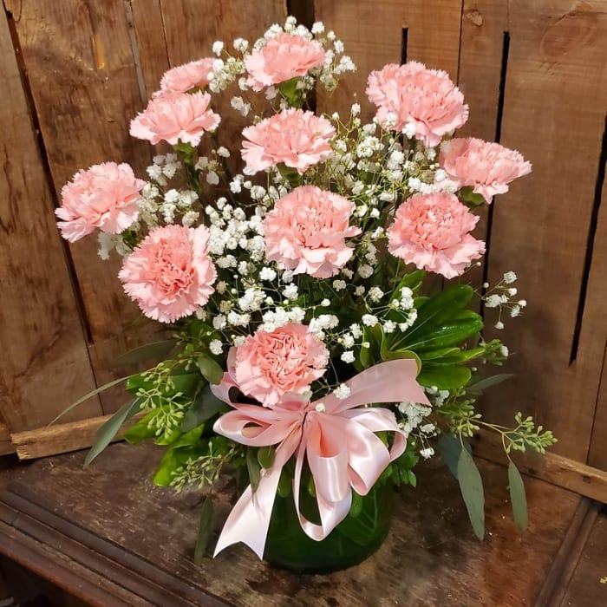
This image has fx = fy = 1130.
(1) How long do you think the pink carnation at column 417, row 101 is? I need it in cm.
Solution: ~7.2 centimeters.
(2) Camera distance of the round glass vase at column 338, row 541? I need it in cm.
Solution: ~88.4 centimeters.
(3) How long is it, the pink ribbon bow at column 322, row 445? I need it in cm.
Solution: ~19.4 centimeters.
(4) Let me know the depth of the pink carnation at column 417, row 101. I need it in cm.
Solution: ~76.9 centimeters.
